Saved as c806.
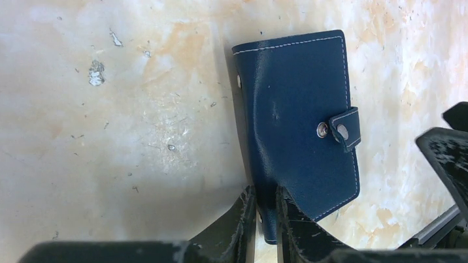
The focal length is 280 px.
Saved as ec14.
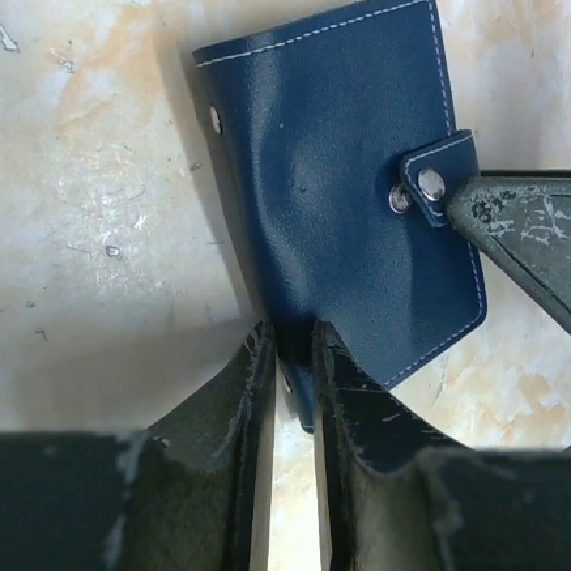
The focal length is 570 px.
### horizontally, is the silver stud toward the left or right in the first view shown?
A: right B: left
A

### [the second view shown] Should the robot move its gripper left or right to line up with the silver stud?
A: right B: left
A

